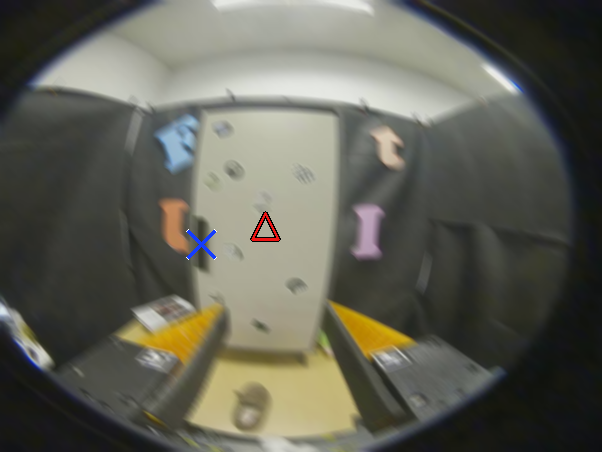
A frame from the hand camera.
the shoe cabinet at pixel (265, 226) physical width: 36.3 cm.
